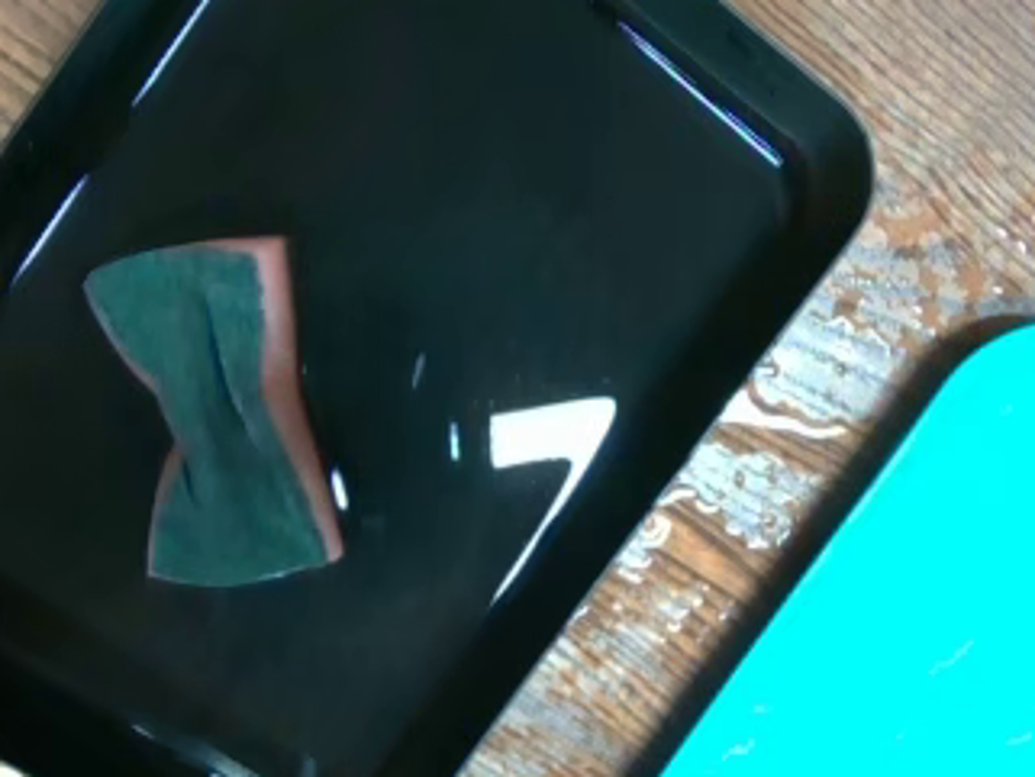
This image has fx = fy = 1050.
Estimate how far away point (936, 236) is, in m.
0.328
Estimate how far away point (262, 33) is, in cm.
29.0
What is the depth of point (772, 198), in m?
0.315
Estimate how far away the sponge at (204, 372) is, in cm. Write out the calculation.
True size ≈ 9.1 cm
Edges: (180, 245), (245, 581)
Size in pixels = √((245 - 180)² + (581 - 245)²) = 342 px
Distance from the camera = focal length × true size / size in pixels = 1050 × 9.1 / 342 = 27.9 cm
